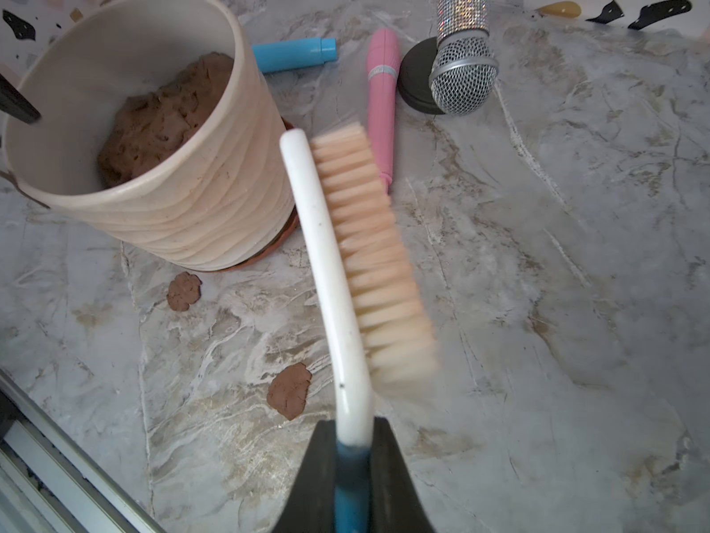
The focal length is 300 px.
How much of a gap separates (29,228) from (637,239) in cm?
77.3

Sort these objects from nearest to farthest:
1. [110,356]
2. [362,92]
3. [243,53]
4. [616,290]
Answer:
[243,53], [616,290], [110,356], [362,92]

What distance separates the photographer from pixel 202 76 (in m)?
0.30

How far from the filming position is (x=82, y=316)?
374 millimetres

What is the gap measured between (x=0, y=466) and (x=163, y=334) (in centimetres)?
21.8

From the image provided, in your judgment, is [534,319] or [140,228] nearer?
[140,228]

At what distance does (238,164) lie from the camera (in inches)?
9.09

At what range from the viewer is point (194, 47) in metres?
0.30

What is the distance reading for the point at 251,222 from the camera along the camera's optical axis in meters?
0.28

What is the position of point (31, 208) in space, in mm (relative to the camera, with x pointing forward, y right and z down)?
(444, -488, -81)

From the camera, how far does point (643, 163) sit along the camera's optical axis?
324 mm

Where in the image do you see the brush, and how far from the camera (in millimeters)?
(332, 277), 87 millimeters

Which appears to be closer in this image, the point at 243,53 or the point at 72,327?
the point at 243,53

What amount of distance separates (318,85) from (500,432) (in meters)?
0.45

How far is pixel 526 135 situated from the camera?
355mm

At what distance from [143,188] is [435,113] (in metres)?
0.34

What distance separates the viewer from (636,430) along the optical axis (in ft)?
0.84

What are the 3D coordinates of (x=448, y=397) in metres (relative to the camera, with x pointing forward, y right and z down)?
(0.285, 0.089, 0.116)
